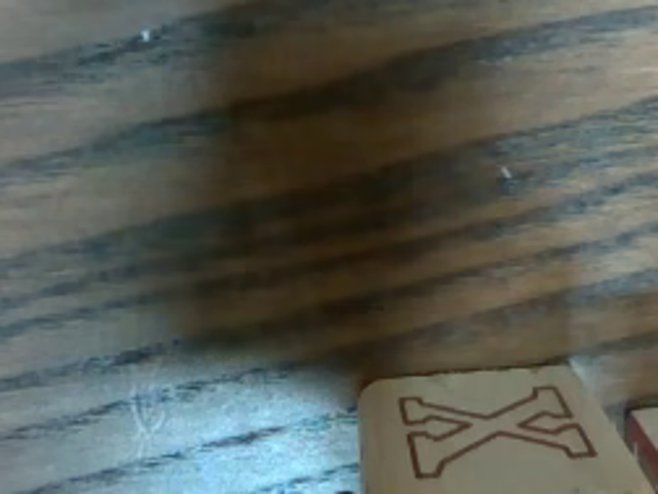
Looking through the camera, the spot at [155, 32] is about 0.100 m away.
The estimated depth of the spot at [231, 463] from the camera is 0.118 m.
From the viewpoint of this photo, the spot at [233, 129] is 0.103 m away.
